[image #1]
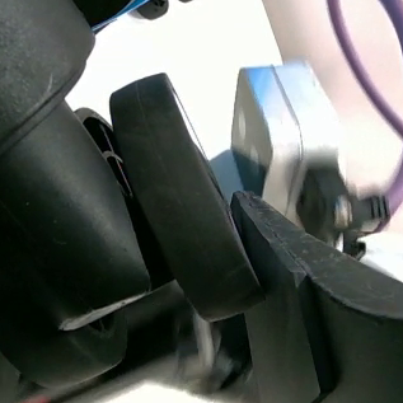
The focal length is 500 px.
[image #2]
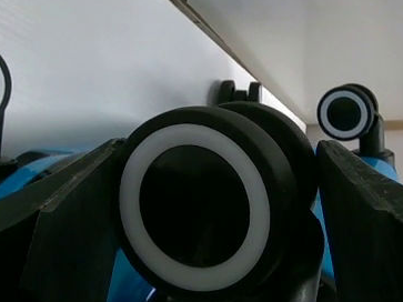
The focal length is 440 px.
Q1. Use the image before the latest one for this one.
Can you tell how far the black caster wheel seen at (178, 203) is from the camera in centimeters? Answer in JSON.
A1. {"answer_cm": 9.8}

